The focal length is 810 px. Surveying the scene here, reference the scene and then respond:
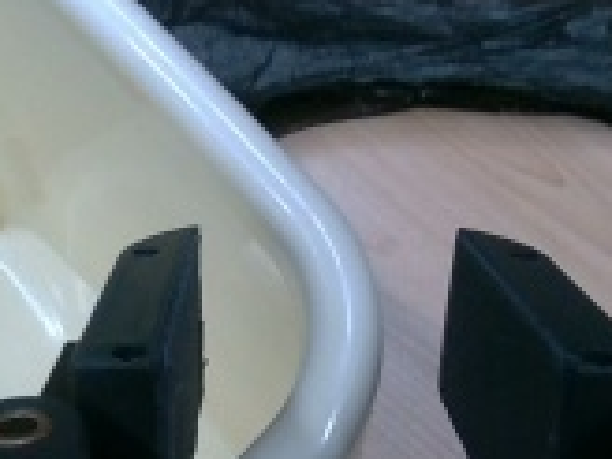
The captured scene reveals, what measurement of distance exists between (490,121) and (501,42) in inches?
1.08

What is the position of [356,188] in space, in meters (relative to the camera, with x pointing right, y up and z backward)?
(0.017, 0.014, -0.280)

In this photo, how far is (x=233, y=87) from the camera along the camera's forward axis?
10.78 inches

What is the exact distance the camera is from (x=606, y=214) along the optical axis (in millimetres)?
283

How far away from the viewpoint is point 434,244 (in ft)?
0.891

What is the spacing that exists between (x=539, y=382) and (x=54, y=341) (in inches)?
7.51

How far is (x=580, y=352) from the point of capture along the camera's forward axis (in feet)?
0.254

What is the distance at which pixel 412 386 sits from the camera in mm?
246

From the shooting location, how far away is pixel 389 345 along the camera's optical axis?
253 millimetres

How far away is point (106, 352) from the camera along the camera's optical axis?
0.076 metres

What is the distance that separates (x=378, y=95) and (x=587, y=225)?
84 mm

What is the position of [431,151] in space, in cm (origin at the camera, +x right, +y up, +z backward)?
(4.3, 2.7, -29.0)

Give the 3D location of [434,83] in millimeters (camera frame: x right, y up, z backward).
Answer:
(44, 50, -287)

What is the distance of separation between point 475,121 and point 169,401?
241 millimetres

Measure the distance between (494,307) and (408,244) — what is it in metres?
0.180

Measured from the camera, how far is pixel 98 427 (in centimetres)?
7.4

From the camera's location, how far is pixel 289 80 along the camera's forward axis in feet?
0.907
